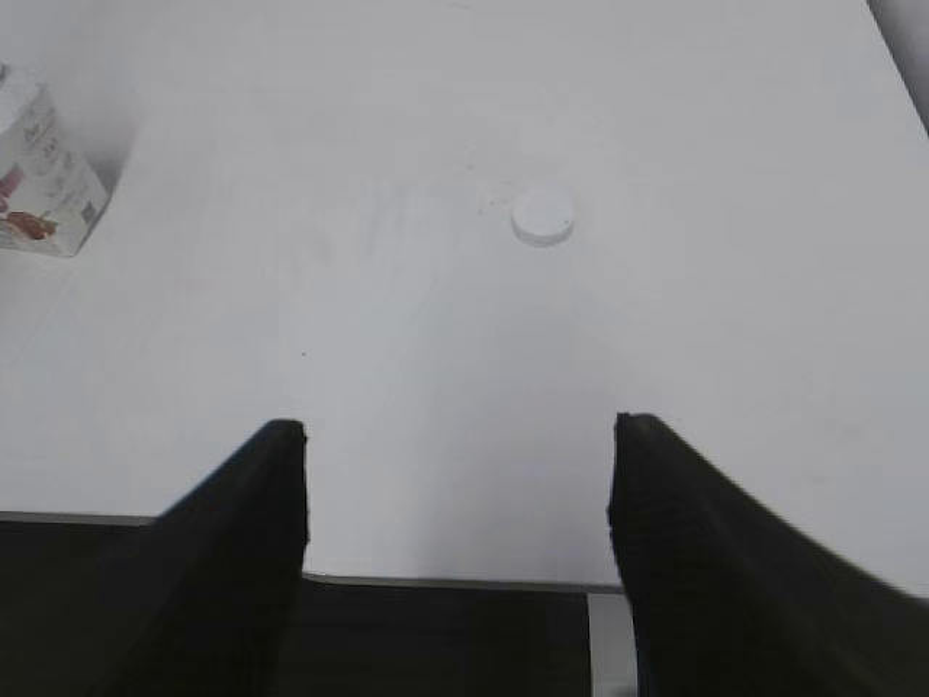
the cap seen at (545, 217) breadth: 4 centimeters.
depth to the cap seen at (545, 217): 45 centimeters.
